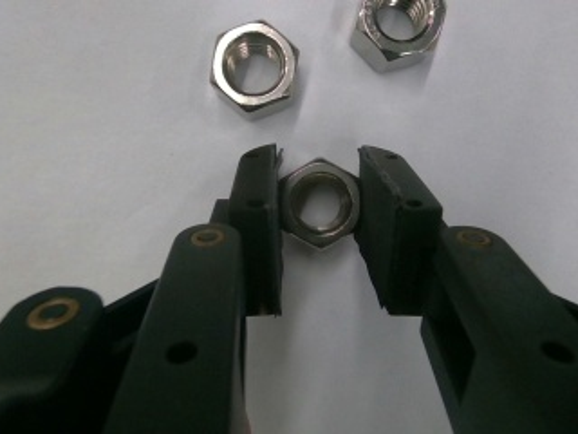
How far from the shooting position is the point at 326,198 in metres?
0.10

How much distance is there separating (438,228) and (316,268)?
0.04 metres

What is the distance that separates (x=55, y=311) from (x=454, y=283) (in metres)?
0.07

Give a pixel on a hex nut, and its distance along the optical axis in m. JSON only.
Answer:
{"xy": [324, 203], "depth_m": 0.103}

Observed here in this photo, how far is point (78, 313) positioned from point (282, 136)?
0.07 metres

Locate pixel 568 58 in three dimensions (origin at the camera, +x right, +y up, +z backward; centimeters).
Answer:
(8.0, 4.5, -11.0)

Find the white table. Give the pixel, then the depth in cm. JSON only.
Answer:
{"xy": [49, 163], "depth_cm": 10.9}

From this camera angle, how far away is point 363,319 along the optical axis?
112 millimetres

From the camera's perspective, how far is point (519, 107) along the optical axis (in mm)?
111

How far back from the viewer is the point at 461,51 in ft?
0.36

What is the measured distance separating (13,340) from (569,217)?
13.5 cm

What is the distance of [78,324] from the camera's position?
2.39 inches

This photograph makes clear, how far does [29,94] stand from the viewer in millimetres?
108

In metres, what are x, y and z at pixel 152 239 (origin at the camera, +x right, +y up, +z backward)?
(-0.038, -0.006, -0.110)

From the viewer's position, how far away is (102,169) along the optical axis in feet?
0.36

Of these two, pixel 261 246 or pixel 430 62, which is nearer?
pixel 261 246

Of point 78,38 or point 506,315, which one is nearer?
point 506,315

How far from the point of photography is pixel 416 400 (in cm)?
11.2
